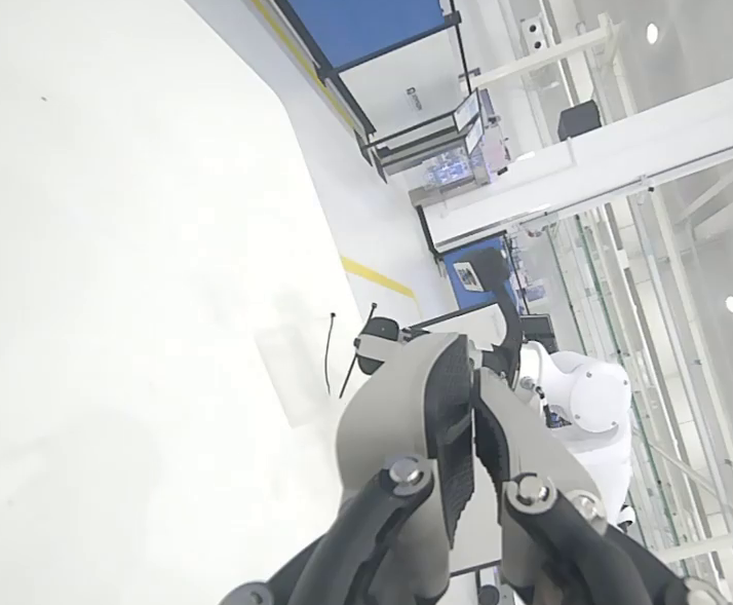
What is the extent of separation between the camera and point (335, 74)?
2.581m

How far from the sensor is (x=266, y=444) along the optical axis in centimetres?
38.6

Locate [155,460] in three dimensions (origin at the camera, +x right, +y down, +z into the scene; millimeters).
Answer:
(-117, 94, 289)

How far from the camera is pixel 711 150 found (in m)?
2.609

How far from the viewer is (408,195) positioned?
3.491 meters

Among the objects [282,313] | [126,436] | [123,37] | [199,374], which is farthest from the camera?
[282,313]

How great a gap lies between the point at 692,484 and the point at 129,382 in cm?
501.2

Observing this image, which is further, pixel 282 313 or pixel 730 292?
pixel 730 292

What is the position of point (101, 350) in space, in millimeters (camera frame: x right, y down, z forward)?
(-139, 29, 287)

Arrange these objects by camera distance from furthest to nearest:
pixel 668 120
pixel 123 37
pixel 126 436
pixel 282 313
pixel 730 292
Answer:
pixel 730 292 > pixel 668 120 > pixel 282 313 > pixel 123 37 > pixel 126 436

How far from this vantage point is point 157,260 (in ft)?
1.172

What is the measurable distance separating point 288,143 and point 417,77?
225.7 cm

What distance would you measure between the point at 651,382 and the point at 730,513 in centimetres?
136.7

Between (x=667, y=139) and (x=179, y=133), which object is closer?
(x=179, y=133)

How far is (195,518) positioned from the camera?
0.977ft

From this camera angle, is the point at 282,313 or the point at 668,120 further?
the point at 668,120

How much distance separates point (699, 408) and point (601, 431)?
4384 millimetres

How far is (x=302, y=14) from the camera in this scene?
232.6 cm

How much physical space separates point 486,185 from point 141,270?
3159 millimetres

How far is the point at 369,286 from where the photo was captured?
2.131 meters

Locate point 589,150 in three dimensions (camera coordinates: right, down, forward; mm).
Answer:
(1521, -1020, 2947)

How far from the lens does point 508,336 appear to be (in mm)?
422

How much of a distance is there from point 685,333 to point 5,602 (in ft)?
15.308
